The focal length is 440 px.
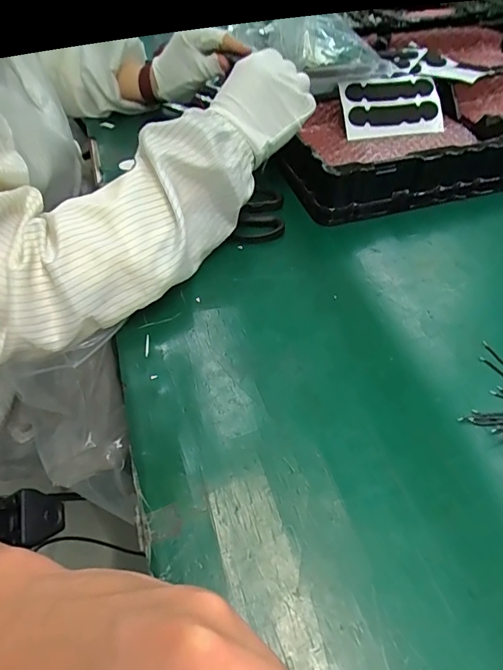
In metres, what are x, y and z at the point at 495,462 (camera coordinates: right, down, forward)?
(0.164, 0.086, 0.297)

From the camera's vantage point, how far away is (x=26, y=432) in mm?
551

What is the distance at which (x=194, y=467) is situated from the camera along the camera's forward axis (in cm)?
29.2

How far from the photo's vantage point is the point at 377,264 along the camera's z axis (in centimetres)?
42.7

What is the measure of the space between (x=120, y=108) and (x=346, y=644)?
63.4cm

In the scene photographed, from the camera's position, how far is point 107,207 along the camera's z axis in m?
0.343

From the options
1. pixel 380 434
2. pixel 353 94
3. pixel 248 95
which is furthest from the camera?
pixel 353 94

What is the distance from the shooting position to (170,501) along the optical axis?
0.276 metres

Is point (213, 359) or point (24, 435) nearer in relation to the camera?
point (213, 359)

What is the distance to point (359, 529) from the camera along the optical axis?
0.269 meters

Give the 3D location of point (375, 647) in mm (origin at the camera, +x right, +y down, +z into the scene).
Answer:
(65, 163, 230)

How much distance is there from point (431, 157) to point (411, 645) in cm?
41.5

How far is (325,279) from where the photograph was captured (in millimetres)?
410

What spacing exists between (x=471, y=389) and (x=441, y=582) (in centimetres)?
14.0

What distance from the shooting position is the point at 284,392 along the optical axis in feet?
1.087

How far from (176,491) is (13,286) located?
18.5 centimetres

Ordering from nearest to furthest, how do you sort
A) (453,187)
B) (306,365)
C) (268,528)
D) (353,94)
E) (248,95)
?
(268,528) → (306,365) → (248,95) → (453,187) → (353,94)

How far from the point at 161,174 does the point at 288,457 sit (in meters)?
0.237

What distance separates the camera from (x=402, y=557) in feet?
0.851

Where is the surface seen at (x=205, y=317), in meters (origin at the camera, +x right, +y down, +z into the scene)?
(-0.039, -0.015, 0.379)

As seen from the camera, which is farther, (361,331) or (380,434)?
(361,331)

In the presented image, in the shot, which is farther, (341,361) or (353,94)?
(353,94)

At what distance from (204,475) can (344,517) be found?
92 millimetres
